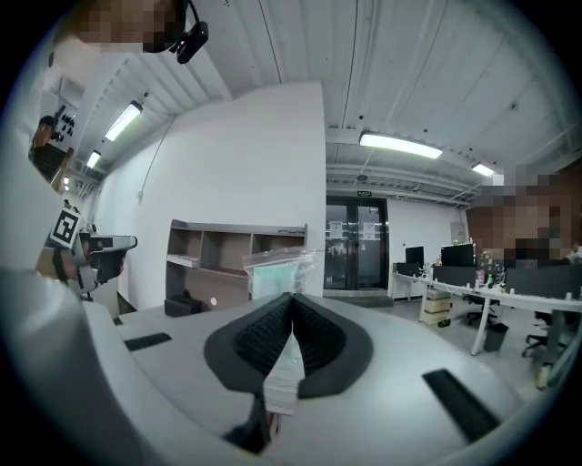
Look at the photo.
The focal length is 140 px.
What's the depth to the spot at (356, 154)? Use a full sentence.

The image puts the spot at (356, 154) at a depth of 2174 millimeters.

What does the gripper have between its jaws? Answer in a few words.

A clear plastic packet

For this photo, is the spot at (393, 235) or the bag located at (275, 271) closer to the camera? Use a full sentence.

Depth-wise, of the spot at (393, 235) and the bag located at (275, 271), the nearer is the bag located at (275, 271).

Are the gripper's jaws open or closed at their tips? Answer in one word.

Closed

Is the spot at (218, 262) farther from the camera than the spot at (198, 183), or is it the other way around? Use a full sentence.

Of the two, the spot at (218, 262) and the spot at (198, 183), the farther is the spot at (198, 183).

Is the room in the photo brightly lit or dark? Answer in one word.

Bright

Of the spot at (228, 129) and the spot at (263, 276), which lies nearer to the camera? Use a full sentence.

When the spot at (228, 129) and the spot at (263, 276) are compared by distance to the camera, the closer is the spot at (263, 276).

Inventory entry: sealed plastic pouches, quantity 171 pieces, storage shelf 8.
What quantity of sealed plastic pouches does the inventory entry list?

The entry lists 171 pieces.

